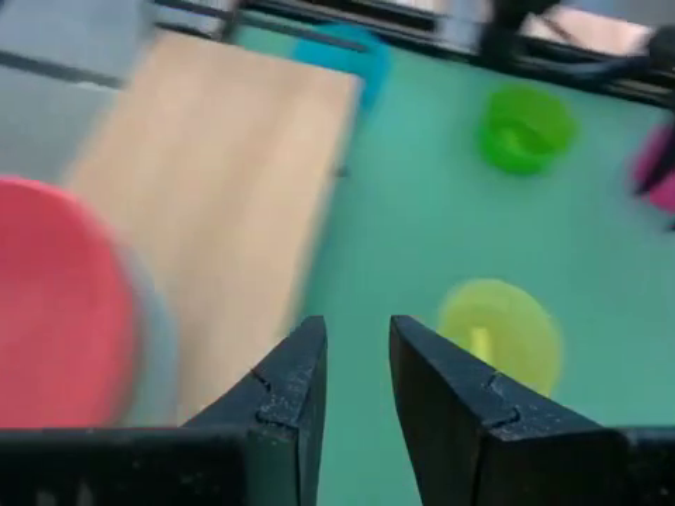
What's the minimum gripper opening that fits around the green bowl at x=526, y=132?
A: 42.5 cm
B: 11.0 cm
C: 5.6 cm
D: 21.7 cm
B
